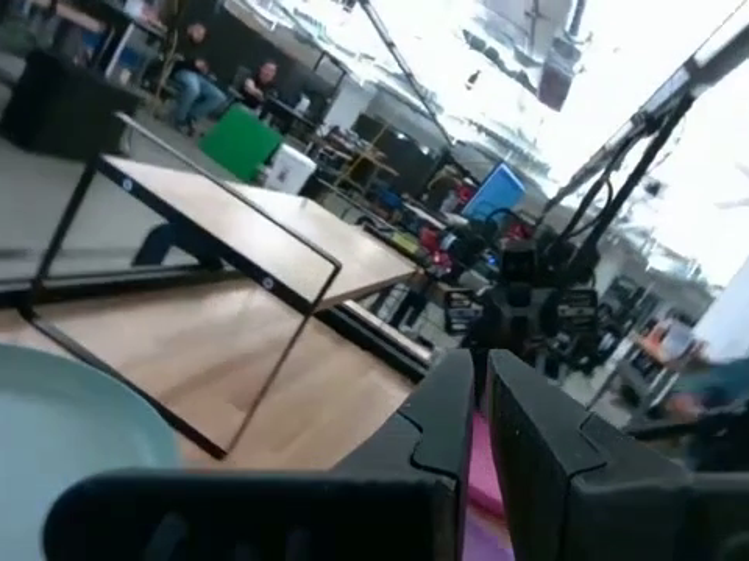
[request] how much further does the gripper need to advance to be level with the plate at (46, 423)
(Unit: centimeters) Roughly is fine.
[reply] 17 cm.
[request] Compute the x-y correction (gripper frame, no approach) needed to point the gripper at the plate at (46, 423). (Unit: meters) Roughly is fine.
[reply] 0.26 m to the left and 0.14 m down.
